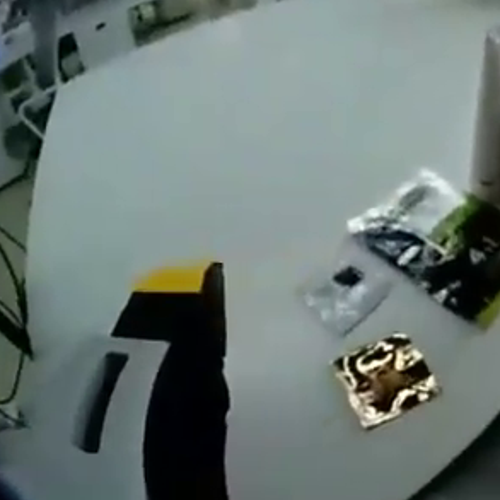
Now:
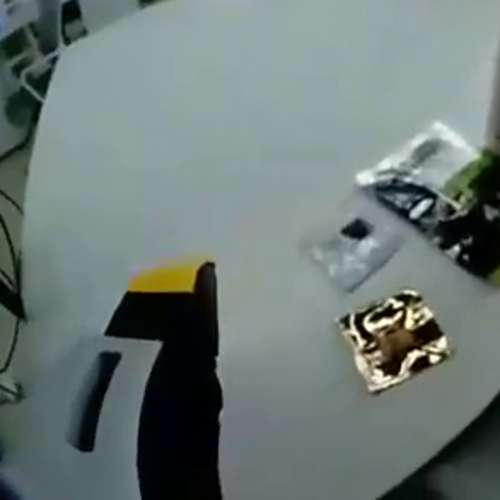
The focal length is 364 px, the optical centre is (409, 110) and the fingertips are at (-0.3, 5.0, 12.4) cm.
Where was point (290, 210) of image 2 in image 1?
[285, 257]
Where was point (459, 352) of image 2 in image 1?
[447, 390]
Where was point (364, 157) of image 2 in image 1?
[354, 202]
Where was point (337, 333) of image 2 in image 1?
[331, 374]
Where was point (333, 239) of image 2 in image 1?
[325, 286]
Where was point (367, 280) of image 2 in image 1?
[359, 325]
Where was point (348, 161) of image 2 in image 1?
[339, 204]
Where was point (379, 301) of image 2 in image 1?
[370, 344]
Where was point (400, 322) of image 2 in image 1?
[390, 363]
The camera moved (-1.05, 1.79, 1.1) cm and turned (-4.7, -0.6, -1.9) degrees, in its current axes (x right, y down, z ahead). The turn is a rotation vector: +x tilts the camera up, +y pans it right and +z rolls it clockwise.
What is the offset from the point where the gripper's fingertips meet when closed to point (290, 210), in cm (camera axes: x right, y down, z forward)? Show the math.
In image 1: (285, 257)
Lens distortion: too large to triangulate
Depth by eye ≈ 29.7 cm
Right of the camera ≈ -10.4 cm
Down from the camera ≈ 8.8 cm
From the fingertips = (right, down, depth) - fingertips = (-10.4, 8.8, 29.7) - (-0.3, 5.0, 12.4) = (-10.1, 3.8, 17.3) cm
Between the fingers? no
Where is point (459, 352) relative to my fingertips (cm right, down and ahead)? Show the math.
In image 1: (447, 390)
Lens distortion: too large to triangulate
Depth by eye ≈ 19.9 cm
Right of the camera ≈ 3.3 cm
Down from the camera ≈ 15.9 cm
From the fingertips = (right, down, depth) - fingertips = (3.3, 15.9, 19.9) - (-0.3, 5.0, 12.4) = (3.6, 10.9, 7.5) cm
Between the fingers? no
